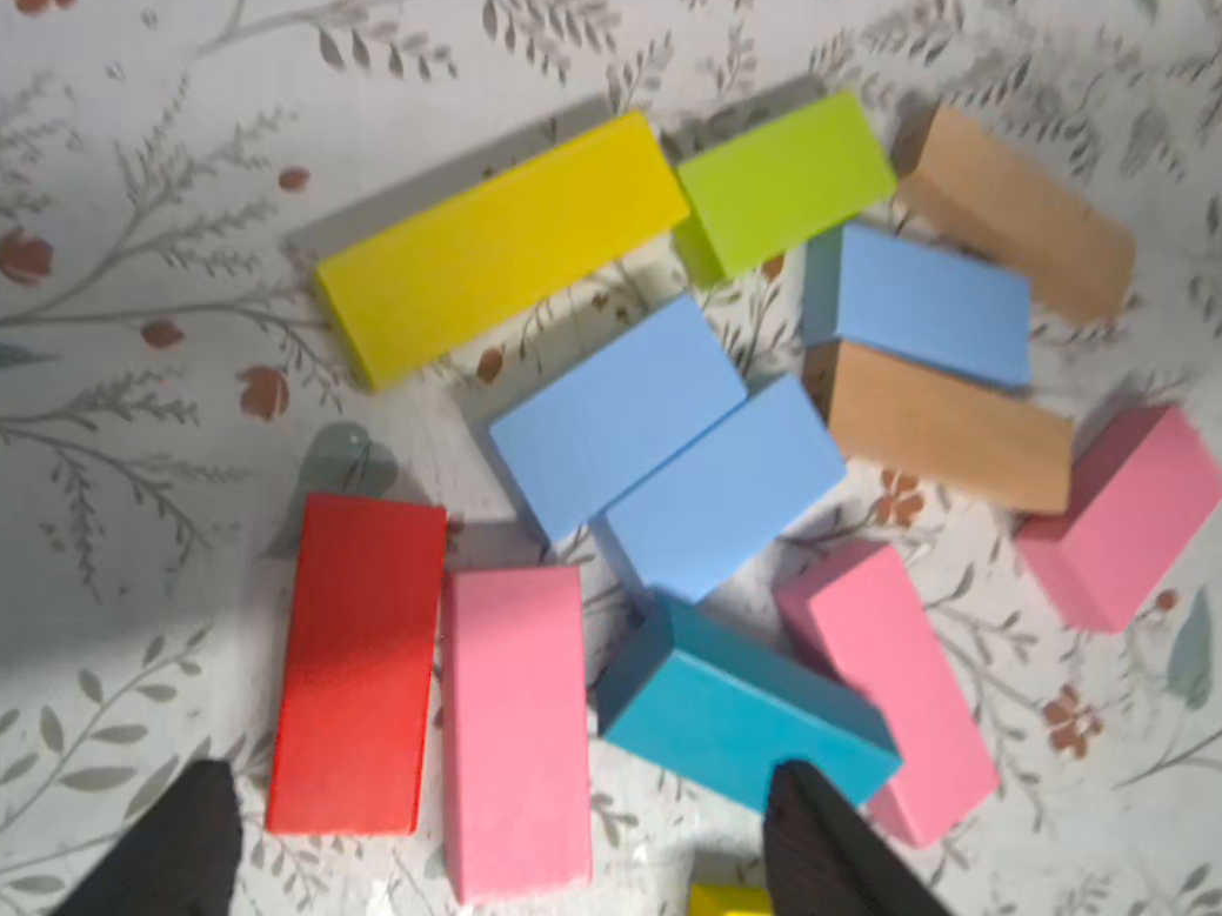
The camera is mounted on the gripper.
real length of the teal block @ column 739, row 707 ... 2.5 inches
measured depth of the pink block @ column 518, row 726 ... 6.5 inches
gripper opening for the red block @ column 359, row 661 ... 1.2 inches
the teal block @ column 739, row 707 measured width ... 1.3 inches
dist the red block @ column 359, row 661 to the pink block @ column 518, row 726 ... 1.4 inches
